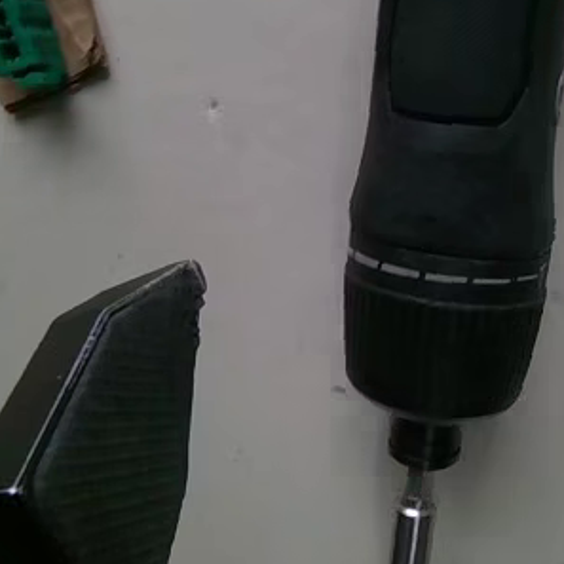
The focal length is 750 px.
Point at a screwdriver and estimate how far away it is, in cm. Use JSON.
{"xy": [452, 213], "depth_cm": 13.2}
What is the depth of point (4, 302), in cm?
17.7
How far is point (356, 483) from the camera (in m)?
0.17
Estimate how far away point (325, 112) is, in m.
0.17
